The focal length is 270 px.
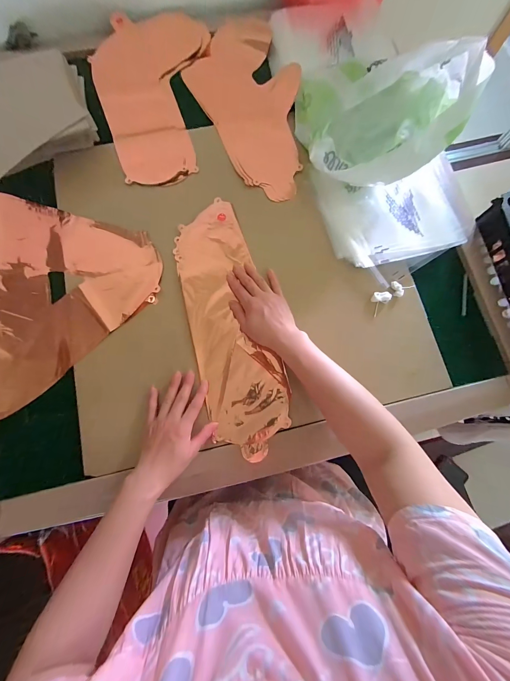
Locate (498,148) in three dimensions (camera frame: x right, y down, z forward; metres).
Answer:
(1.332, -1.049, 1.467)

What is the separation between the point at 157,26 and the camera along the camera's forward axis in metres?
0.56

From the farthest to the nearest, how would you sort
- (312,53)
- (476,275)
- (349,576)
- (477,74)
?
1. (312,53)
2. (476,275)
3. (477,74)
4. (349,576)

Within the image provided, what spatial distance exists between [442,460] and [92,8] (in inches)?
50.61

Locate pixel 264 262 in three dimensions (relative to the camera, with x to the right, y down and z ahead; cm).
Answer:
(1.7, -13.8, 47.3)

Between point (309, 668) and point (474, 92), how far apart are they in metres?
0.70

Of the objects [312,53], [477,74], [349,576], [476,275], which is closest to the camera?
[349,576]

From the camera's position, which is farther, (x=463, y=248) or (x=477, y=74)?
(x=463, y=248)

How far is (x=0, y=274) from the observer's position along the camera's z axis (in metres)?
0.46

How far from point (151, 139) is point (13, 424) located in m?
0.56

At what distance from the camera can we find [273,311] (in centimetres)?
42.0

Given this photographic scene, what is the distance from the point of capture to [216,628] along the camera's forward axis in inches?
9.78

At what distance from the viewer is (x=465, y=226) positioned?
480mm

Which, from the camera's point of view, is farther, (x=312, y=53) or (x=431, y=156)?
(x=312, y=53)

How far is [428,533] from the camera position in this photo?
23.5cm

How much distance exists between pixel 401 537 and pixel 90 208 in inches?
25.46

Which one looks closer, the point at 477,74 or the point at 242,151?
the point at 477,74

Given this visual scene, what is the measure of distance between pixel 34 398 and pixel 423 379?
0.64 metres

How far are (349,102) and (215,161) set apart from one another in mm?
244

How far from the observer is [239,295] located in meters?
0.44

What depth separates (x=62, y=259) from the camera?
47.3 centimetres

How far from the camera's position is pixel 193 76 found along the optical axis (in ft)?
1.85

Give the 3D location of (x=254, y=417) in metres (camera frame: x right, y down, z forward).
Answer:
(0.000, 0.123, 0.426)
